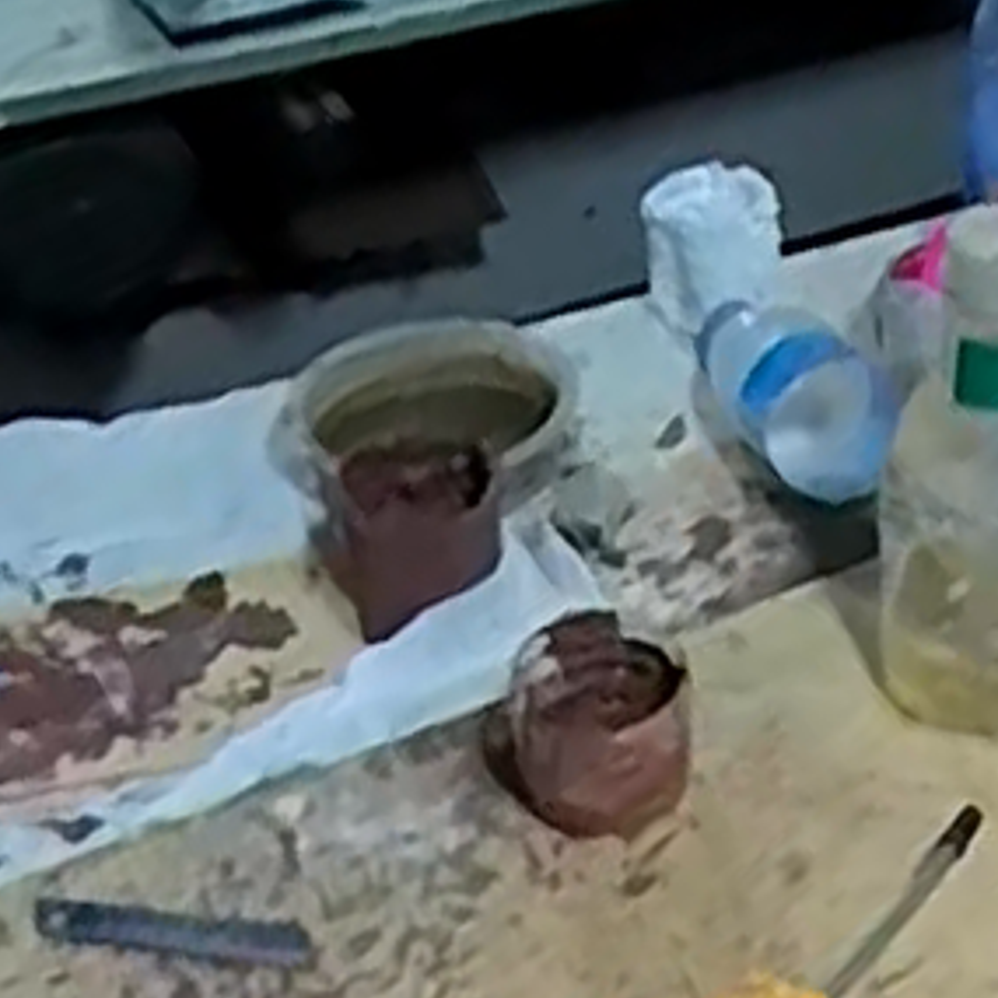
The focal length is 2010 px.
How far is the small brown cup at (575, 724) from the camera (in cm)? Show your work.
Edge pixels: (588, 610), (588, 839)
Actual span ≈ 8.2 cm
Span in the image = 839 - 610 = 229 px
Depth = focal length × actual span / span in the image = 2010 × 8.2 / 229 = 72.0 cm
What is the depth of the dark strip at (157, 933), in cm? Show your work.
Edge pixels: (33, 921), (315, 949)
Actual span ≈ 9.4 cm
Span in the image = √((315 - 33)² + (949 - 921)²) = 283 px
Depth = focal length × actual span / span in the image = 2010 × 9.4 / 283 = 66.8 cm
